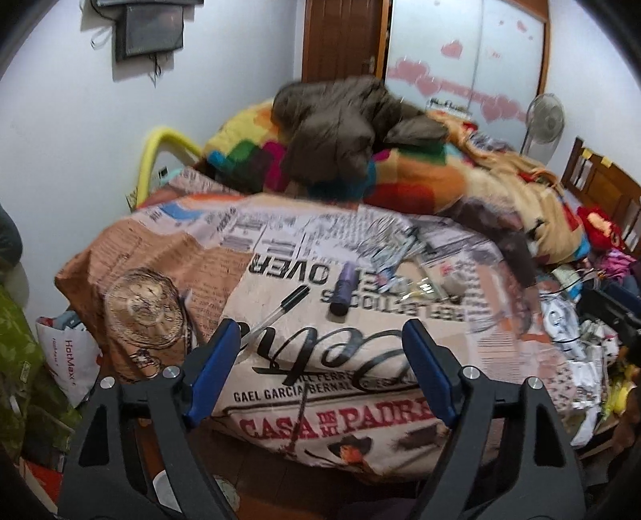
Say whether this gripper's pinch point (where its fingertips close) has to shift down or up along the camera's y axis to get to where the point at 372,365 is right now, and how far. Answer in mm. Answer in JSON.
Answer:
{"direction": "down", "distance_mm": 91}

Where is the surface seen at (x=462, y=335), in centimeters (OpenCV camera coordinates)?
(19.7, 10.7, 28.8)

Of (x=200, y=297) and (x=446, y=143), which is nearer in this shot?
(x=200, y=297)

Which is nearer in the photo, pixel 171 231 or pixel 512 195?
pixel 171 231

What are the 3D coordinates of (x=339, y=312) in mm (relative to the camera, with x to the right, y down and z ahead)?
(22, 68, 302)

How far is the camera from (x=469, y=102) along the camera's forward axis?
1547mm

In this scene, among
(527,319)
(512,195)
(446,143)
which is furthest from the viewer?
(446,143)

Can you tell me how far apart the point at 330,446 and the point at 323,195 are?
21.25 inches

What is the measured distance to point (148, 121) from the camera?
2.901 feet

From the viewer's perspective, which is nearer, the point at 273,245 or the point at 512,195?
the point at 273,245

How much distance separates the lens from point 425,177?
545 millimetres

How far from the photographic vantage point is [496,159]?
630mm

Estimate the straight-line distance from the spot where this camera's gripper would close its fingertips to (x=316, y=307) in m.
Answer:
0.19

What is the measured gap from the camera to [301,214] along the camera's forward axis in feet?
1.58

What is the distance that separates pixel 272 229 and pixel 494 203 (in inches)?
21.46

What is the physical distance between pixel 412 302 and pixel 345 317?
10.1 centimetres

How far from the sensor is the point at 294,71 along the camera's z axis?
2.28 metres

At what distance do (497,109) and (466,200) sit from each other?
1.99 m

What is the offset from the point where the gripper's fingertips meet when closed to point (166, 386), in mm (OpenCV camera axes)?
(-52, 8, -69)

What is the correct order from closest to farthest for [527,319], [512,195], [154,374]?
[154,374], [527,319], [512,195]

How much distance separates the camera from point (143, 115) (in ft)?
2.74

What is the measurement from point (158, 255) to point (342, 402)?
13.86 inches

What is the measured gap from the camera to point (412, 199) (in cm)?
55.0

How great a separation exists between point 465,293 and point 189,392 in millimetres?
392

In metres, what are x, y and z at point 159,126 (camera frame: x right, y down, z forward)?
(-0.872, -0.709, 0.970)

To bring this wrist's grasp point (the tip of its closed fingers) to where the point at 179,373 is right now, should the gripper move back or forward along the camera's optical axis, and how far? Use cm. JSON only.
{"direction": "back", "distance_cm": 6.2}

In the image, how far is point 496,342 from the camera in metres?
0.28
